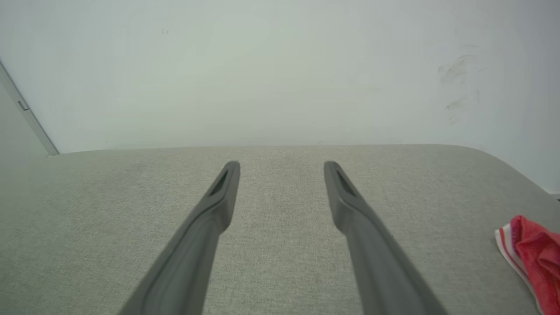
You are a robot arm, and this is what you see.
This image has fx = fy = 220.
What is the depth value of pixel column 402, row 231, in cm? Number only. 24.3
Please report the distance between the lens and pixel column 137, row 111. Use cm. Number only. 69.1
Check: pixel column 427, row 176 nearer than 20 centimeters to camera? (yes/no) No.
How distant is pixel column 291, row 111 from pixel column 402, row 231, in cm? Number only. 44.2
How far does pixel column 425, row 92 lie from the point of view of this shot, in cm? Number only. 53.9
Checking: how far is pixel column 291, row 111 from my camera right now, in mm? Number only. 616
